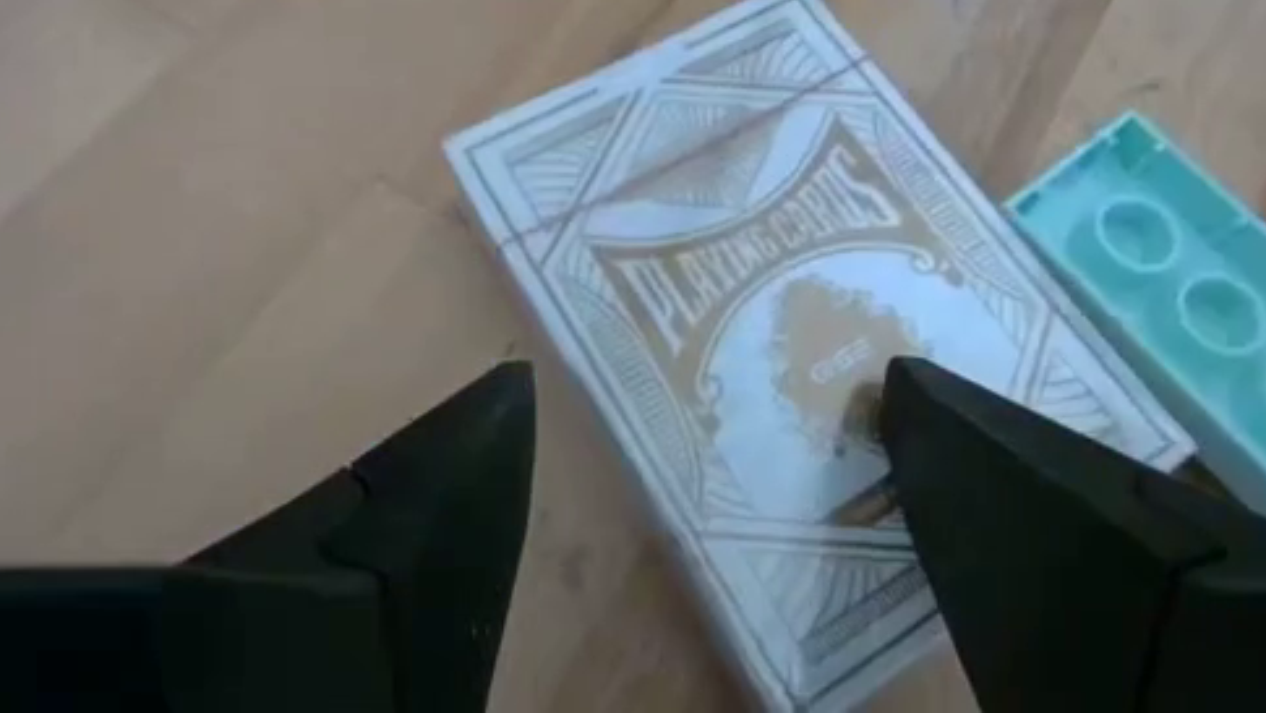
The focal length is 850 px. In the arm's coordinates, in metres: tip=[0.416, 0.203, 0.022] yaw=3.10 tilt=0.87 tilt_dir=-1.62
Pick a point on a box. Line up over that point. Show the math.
Box: at (818, 325)
Where the gripper would land: (706, 392)
Error right in the image ~ 0.015 m
Error up in the image ~ 0.008 m
Image right, in the arm's axes = (cos(yaw), sin(yaw)) = (cos(3.10), sin(3.10)) = (-0.999, 0.042)
Image up, in the arm's axes = (-sin(yaw), cos(yaw)) = (-0.042, -0.999)
Move = error right * image right + error up * image up = 0.015 * (-0.999, 0.042) + 0.008 * (-0.042, -0.999) = (-0.015, -0.007) m
Target = tip + move = (0.416, 0.203) + (-0.015, -0.007) = (0.401, 0.196) m
Distance to move = sqrt((-0.015)**2 + (-0.007)**2) = 0.017 m
Lined up before moving (within 0.02 m)? 0.017 < 0.02, so yes
